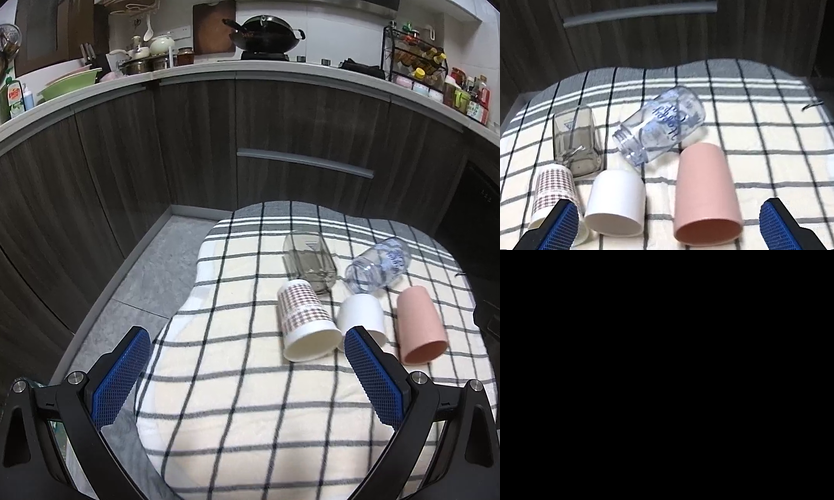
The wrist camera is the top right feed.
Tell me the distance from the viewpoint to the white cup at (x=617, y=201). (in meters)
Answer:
0.273 meters
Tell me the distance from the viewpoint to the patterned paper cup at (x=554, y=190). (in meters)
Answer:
0.292 meters
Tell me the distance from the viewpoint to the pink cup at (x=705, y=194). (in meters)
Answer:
0.262 meters
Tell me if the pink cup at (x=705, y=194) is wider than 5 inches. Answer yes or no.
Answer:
no
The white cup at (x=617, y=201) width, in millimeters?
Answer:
64 millimeters
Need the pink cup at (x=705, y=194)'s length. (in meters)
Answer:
0.122 meters
